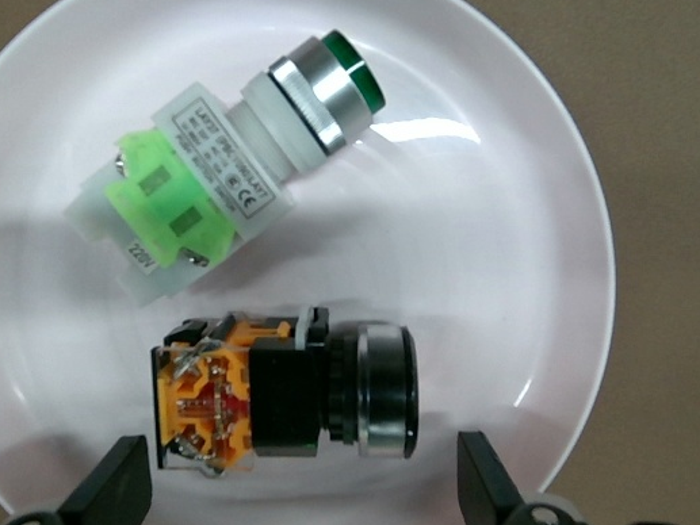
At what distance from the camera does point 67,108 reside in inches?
5.47

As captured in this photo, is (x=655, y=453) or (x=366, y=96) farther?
(x=655, y=453)

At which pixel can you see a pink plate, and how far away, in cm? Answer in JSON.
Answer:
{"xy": [511, 156], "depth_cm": 14.7}

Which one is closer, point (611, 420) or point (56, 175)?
point (56, 175)

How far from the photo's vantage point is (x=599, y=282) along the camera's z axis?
0.466 feet

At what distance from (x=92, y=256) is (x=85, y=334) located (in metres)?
0.024

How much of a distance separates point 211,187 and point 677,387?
0.505ft

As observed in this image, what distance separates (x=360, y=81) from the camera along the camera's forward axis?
0.126m

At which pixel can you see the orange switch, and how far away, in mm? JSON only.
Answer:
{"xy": [287, 393], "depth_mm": 131}

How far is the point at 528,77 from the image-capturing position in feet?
0.431

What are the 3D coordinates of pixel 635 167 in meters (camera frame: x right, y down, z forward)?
(0.085, -0.028, 0.156)

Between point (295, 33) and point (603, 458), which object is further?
point (603, 458)

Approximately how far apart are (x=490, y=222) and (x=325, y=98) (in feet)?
0.201

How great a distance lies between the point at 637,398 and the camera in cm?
16.7

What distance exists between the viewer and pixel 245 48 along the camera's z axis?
14.2 cm

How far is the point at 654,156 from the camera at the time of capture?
15.6 cm

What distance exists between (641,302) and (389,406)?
0.289 feet

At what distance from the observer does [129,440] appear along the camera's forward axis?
14.3 cm

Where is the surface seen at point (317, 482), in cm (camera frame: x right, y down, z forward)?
(-1.0, 6.9, 16.5)
